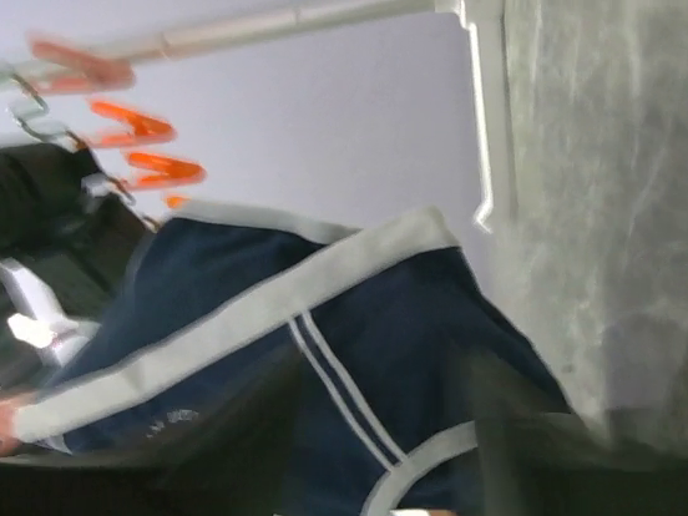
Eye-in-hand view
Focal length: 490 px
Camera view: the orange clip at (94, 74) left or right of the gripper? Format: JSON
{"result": "left"}
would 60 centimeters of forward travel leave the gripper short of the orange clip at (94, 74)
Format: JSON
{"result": false}
